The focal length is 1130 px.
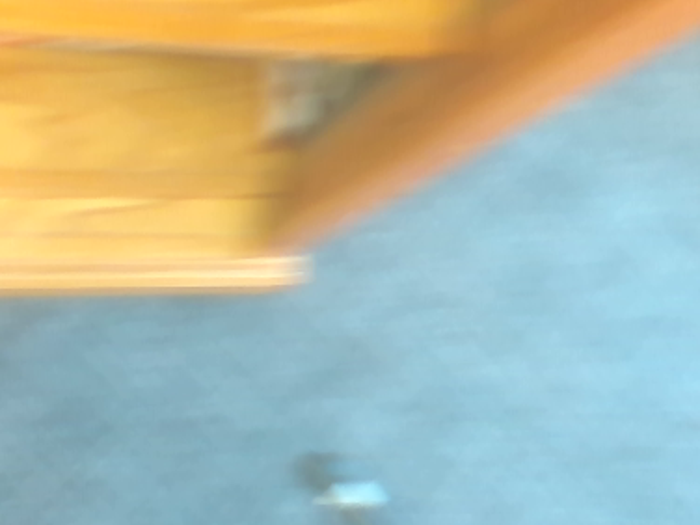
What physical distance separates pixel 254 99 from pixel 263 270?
0.540 feet

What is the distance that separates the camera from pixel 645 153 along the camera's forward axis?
1369 millimetres

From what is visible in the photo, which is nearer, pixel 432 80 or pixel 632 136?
pixel 432 80

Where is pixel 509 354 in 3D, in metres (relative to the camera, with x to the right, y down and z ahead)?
(0.179, 0.104, 1.269)

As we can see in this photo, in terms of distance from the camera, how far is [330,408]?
1.188 meters

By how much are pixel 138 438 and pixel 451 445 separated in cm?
34.2

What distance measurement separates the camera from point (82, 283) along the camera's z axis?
1.007 m

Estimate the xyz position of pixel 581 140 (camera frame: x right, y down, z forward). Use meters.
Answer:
(0.273, -0.144, 1.338)

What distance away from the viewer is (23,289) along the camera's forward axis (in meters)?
0.996

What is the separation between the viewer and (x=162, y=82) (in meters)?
1.022

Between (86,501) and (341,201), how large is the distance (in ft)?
1.413

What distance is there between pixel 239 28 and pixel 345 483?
2.162ft

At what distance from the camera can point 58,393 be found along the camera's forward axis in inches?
42.95

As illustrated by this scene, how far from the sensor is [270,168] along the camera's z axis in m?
1.052

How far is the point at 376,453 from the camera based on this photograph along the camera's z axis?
1.200m

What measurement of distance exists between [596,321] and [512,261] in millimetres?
127

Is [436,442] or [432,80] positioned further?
[436,442]

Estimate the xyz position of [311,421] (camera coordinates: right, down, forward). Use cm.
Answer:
(-4.0, 16.7, 117.9)

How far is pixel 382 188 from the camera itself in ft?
2.707

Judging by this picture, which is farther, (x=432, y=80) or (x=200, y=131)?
(x=200, y=131)

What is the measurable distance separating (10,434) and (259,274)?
0.920ft
